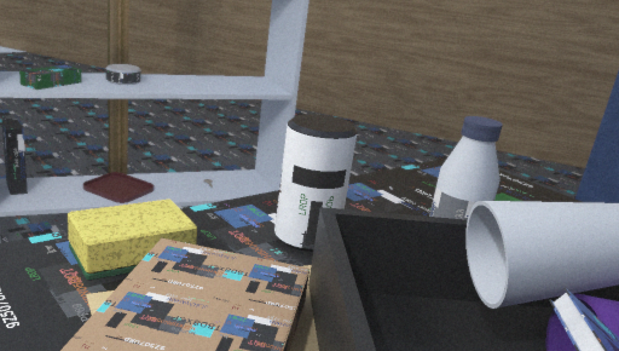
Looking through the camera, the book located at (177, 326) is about 38 cm away.
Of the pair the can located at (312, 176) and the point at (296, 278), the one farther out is the can located at (312, 176).
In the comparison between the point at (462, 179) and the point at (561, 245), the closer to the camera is the point at (561, 245).
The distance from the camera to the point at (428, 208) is 72 cm.
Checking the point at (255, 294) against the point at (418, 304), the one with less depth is the point at (255, 294).
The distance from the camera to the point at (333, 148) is 54 cm.
